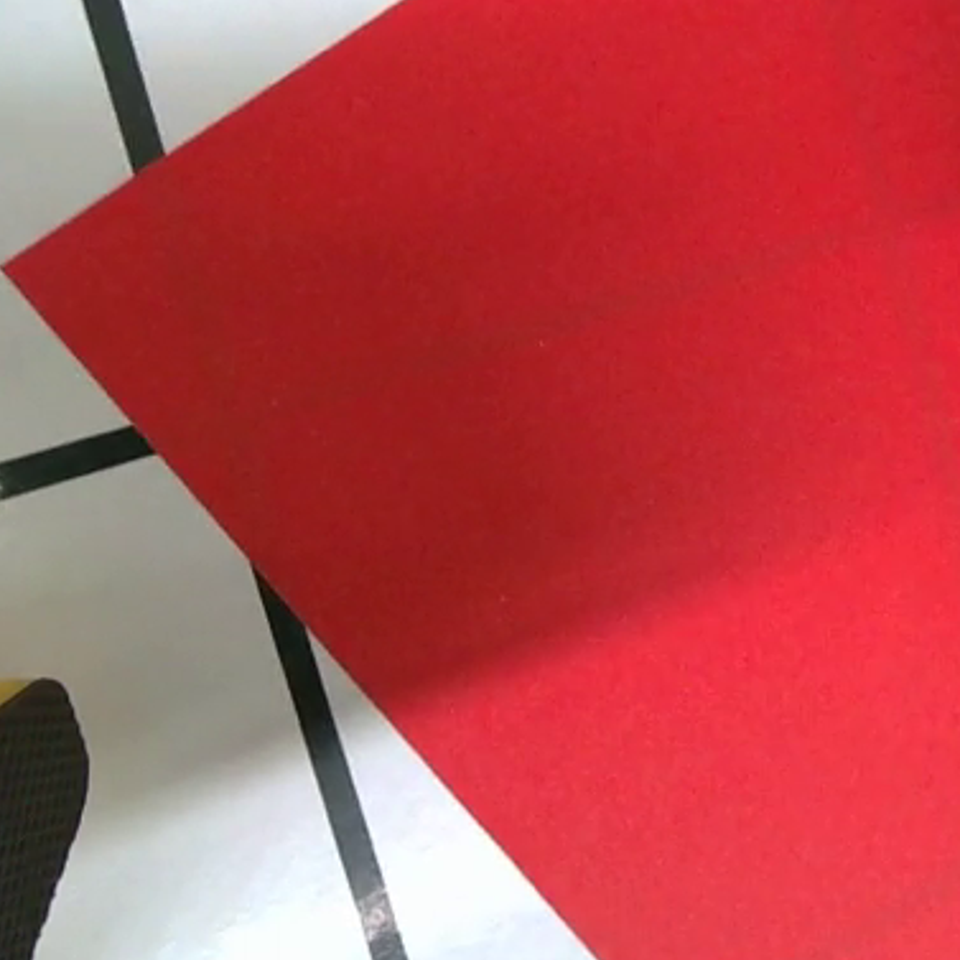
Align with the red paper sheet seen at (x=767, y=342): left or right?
right

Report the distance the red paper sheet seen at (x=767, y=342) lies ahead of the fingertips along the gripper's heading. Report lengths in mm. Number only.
63

